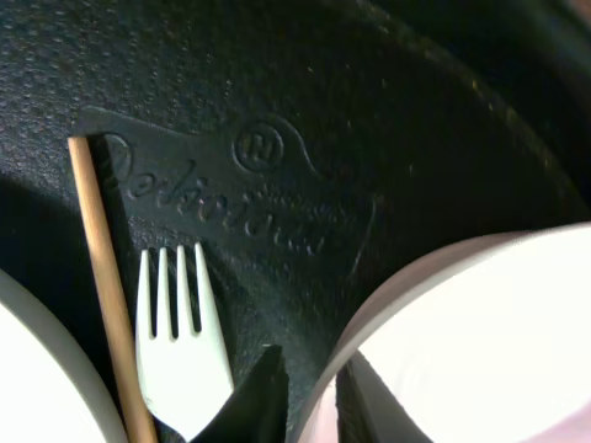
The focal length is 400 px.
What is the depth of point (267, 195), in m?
0.111
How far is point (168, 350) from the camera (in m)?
0.116
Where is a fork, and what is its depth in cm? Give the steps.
Position in the image: (182, 363)
Edges: (137, 351), (220, 333)
Size in the image = √((220 − 137)² + (351 − 333)²) = 85 px
Actual size ≈ 2.5 cm
Depth = focal length × actual size ÷ size in the image = 400 × 2.5 ÷ 85 = 11.8 cm
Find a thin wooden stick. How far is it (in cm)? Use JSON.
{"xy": [89, 198], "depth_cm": 11.1}
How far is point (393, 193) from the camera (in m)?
0.110
